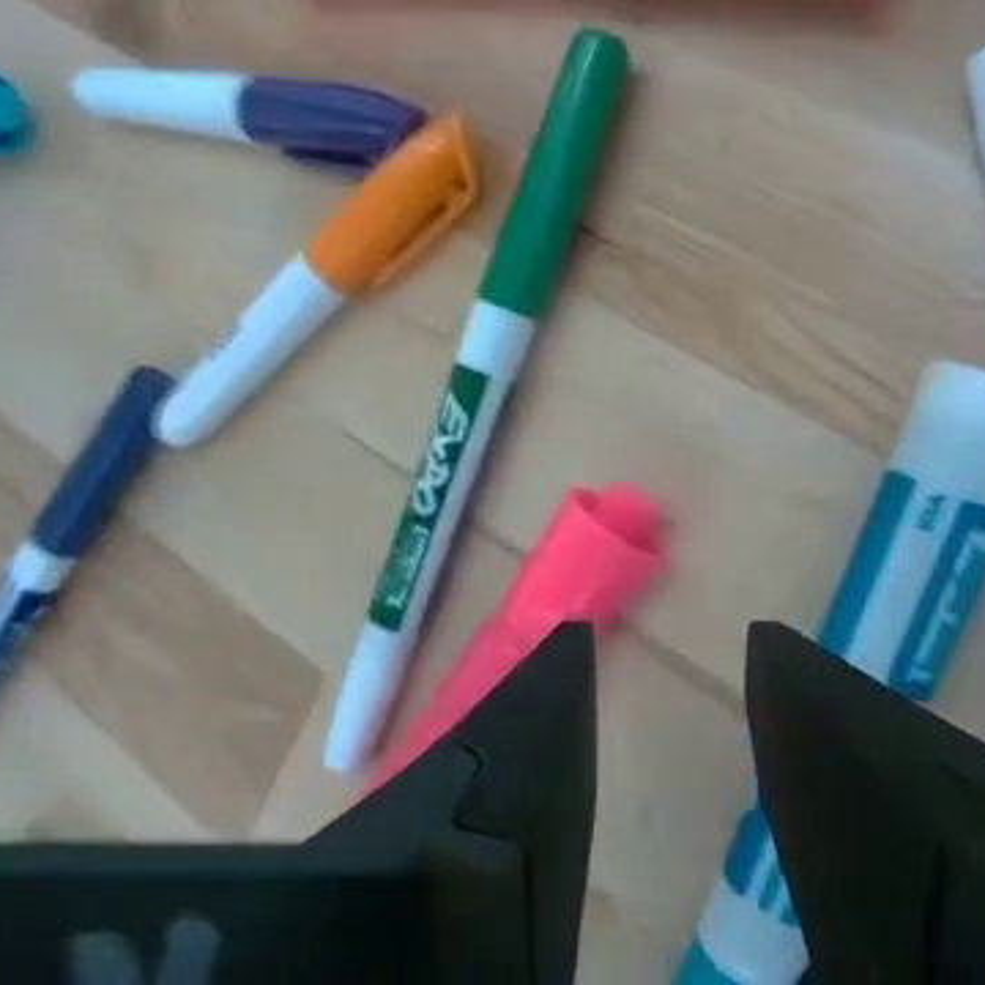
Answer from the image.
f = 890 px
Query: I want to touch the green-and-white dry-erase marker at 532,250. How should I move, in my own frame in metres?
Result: 0.019 m left, 0.042 m up, 0.056 m forward
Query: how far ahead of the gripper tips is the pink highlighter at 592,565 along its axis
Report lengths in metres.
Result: 0.030 m
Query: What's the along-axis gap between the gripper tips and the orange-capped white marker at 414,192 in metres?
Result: 0.069 m
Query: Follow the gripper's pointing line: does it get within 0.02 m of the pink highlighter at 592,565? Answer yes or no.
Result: yes
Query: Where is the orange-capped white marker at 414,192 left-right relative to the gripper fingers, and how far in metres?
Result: 0.040 m left
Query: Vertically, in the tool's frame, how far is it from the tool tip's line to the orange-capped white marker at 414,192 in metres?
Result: 0.051 m up
